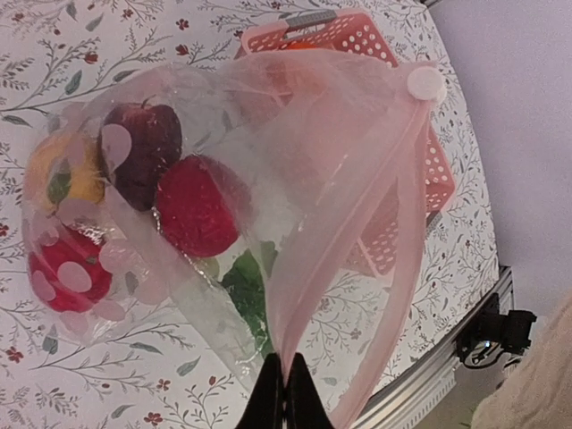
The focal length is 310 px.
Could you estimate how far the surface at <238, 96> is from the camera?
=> 28.4 centimeters
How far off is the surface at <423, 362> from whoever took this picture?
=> 45.4 centimeters
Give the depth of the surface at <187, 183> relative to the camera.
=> 19.5 centimeters
